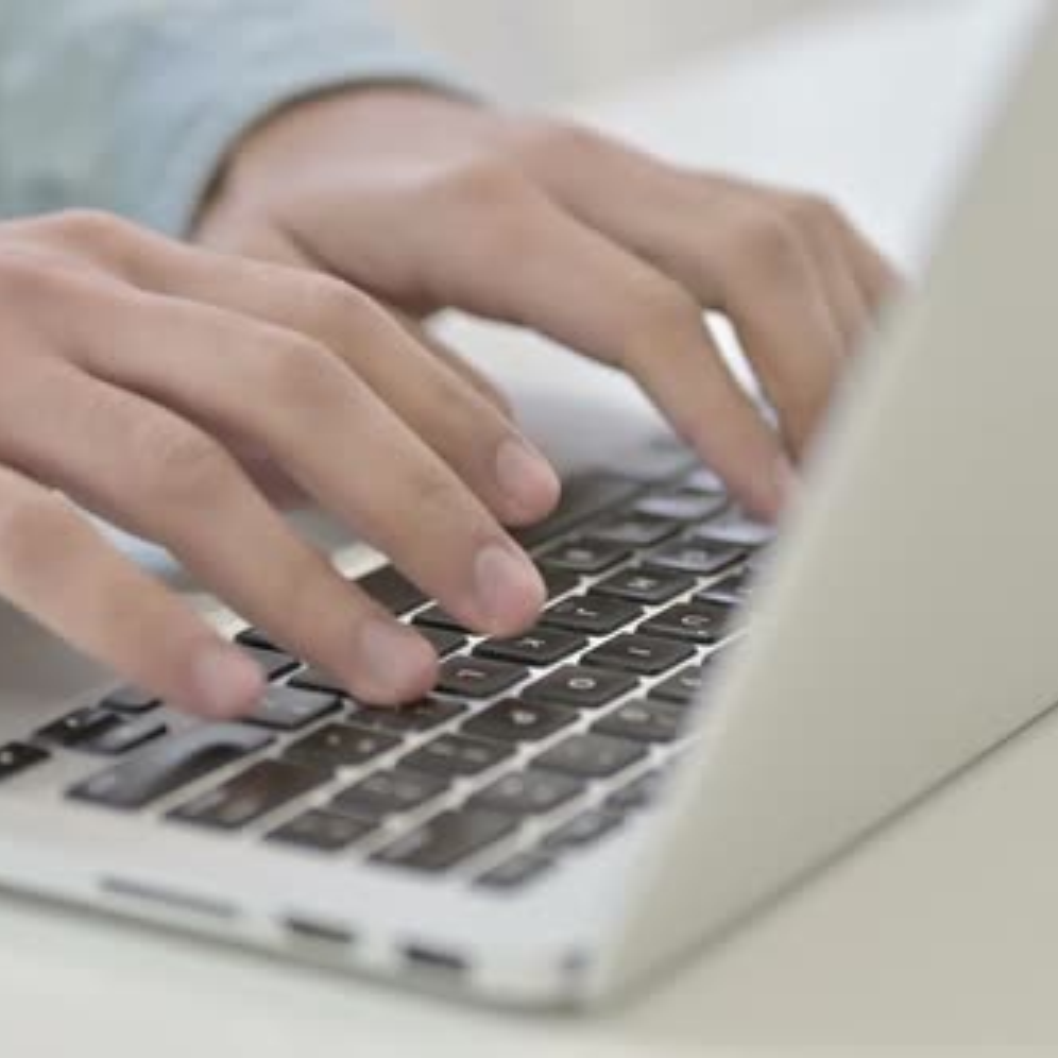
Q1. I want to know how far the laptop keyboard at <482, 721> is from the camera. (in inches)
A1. It's about 29.6 inches away.

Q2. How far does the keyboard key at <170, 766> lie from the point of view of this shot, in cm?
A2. Somewhere near 73.4 centimetres.

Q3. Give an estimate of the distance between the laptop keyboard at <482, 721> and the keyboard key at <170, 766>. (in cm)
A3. 6.4 centimetres or so.

